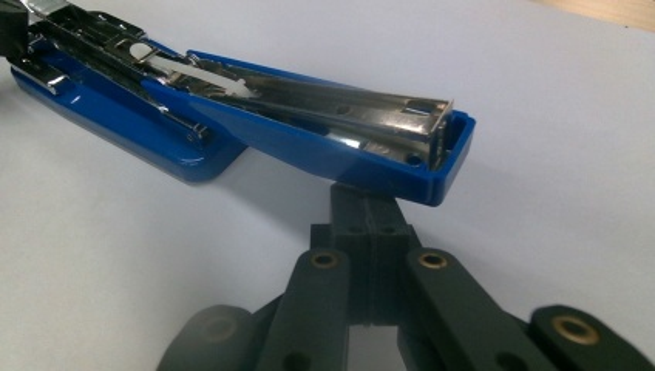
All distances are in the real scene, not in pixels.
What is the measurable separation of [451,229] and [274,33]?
150mm

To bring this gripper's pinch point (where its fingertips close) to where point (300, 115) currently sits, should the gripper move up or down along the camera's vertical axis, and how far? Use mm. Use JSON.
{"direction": "up", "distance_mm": 24}

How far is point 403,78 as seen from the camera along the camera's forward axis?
0.172 m

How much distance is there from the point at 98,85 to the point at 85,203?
0.054 m

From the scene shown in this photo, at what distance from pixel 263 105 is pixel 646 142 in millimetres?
166

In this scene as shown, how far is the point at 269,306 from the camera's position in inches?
2.50

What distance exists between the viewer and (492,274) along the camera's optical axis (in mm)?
112

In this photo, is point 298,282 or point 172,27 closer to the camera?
point 298,282

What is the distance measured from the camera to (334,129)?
0.084m

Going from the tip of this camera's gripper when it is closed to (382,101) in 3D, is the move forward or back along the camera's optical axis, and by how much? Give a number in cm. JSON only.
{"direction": "back", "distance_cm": 3.0}

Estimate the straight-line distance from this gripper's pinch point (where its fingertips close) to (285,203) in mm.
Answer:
30

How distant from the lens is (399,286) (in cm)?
7.3

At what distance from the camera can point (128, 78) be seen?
0.136m

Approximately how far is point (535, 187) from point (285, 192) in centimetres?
9.9

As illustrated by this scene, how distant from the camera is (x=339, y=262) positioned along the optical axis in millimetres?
68

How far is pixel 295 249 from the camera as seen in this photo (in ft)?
0.387

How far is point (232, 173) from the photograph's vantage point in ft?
0.450

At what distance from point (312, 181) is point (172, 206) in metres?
0.055

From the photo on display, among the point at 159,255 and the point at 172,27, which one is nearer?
the point at 159,255

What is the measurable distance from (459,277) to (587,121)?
0.139 m

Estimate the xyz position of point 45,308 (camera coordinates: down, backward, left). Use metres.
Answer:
(0.040, -0.107, 0.090)

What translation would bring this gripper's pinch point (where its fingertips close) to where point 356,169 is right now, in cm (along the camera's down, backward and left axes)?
(-1.0, 3.2, 0.2)

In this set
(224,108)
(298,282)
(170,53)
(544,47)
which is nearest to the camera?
(298,282)

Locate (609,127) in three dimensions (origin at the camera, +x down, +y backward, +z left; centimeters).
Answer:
(-2.6, -15.1, -12.8)

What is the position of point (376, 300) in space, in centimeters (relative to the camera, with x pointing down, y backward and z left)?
(2.6, -7.5, -1.1)

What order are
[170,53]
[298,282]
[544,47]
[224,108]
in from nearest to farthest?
[298,282] < [224,108] < [170,53] < [544,47]

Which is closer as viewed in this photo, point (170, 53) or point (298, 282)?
point (298, 282)
